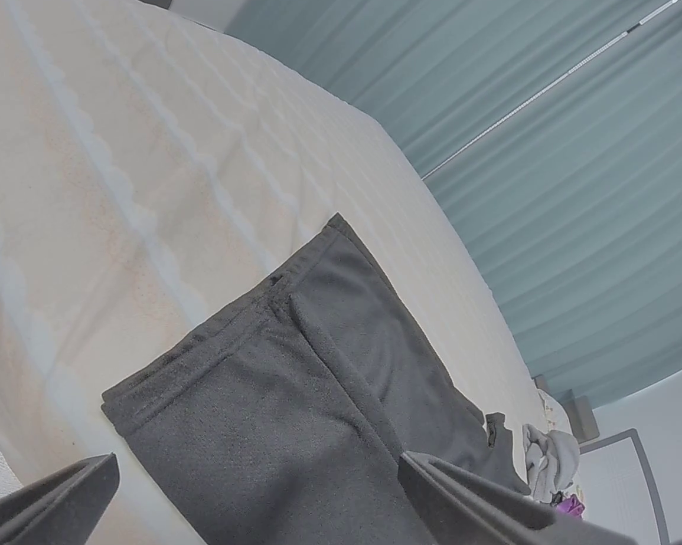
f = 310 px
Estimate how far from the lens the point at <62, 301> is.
roughly 9.4 cm
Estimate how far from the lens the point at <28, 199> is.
roughly 9.7 cm
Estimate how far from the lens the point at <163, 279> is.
roughly 13.8 cm
